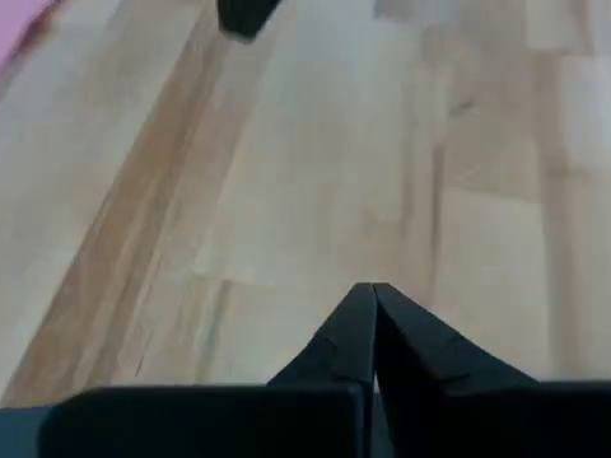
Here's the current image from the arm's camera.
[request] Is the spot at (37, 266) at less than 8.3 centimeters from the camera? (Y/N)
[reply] N
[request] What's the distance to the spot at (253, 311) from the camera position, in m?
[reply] Maybe 0.148 meters.
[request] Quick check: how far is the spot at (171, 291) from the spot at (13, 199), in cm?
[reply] Close to 7.7 centimeters.
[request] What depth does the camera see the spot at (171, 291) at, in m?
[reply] The camera is 0.152 meters from the spot at (171, 291).
